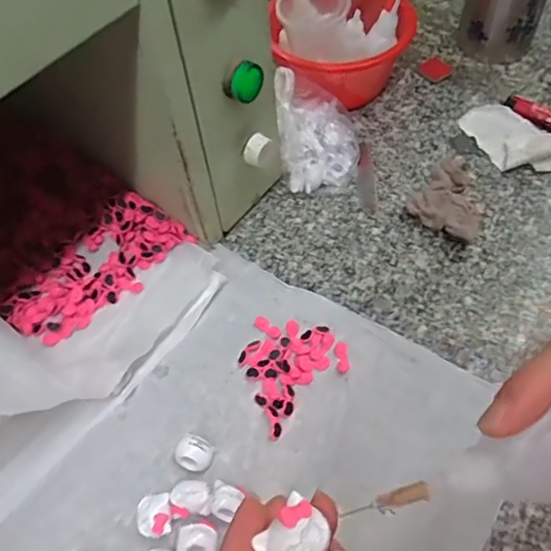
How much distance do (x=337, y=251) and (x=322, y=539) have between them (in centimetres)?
30.6

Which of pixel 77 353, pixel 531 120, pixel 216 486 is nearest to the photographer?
pixel 216 486

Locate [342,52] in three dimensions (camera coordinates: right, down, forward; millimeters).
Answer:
(67, -223, 557)

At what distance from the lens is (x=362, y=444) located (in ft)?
1.278

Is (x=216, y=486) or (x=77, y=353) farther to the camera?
(x=77, y=353)

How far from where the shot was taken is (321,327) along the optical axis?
1.422 ft

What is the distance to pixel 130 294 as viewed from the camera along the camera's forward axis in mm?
442

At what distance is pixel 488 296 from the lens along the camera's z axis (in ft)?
1.466

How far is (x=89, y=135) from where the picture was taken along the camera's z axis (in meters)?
0.487

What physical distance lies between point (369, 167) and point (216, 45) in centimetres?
21.9

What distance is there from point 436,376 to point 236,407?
14.8 cm

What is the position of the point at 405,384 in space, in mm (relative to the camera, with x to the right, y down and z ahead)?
(95, 79, 405)

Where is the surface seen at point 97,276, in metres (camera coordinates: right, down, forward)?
(-0.143, 0.001, 0.448)

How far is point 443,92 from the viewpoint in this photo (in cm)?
58.5

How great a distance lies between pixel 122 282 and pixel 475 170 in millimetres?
335

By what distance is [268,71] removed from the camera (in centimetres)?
41.6

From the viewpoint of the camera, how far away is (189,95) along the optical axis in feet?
1.206

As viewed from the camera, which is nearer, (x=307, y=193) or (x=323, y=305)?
(x=323, y=305)

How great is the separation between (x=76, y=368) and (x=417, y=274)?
0.911ft

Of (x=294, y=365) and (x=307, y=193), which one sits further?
(x=307, y=193)

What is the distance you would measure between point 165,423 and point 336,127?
0.310 meters

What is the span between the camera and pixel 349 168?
520 mm

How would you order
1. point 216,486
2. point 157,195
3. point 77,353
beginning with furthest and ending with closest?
point 157,195 > point 77,353 > point 216,486
